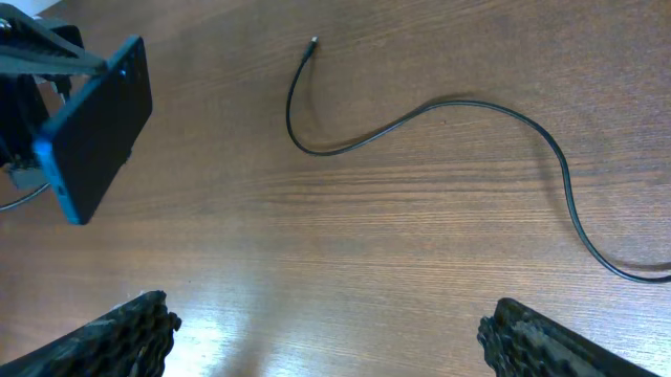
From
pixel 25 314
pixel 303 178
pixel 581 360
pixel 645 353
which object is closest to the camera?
pixel 581 360

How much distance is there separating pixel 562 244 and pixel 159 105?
547 mm

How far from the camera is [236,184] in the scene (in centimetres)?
45.0

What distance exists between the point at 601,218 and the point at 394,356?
232 millimetres

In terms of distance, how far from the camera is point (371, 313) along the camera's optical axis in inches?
14.44

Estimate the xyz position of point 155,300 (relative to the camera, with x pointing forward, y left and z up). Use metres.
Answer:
(0.088, 0.046, -0.029)

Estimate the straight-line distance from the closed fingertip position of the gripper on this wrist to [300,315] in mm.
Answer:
334

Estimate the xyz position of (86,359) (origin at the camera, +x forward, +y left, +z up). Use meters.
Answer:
(0.064, 0.047, -0.033)

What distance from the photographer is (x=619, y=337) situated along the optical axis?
10.88 inches

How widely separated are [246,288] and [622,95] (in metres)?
0.437

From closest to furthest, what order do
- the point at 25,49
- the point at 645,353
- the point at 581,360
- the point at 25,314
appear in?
the point at 581,360
the point at 25,49
the point at 645,353
the point at 25,314

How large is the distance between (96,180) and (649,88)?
0.429m

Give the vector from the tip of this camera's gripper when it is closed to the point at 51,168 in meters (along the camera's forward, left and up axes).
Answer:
(0.096, 0.159, 0.046)

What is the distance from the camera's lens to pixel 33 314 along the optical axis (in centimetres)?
66.4

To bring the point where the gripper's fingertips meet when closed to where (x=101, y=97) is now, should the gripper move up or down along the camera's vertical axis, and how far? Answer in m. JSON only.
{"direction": "up", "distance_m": 0.097}

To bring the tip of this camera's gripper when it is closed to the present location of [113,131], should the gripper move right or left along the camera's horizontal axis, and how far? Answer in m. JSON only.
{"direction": "left", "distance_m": 0.165}

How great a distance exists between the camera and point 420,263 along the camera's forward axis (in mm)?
346

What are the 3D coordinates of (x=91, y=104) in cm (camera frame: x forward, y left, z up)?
(22.2, 15.8, 5.5)

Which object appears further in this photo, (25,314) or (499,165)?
(25,314)

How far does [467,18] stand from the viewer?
0.332 metres

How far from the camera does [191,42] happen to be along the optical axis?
1.622ft

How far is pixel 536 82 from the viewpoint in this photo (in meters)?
0.305

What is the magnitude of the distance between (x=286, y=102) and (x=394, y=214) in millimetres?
191

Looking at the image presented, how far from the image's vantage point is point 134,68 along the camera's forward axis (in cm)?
28.0

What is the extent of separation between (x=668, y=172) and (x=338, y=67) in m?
0.313

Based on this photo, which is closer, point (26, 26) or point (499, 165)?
point (26, 26)
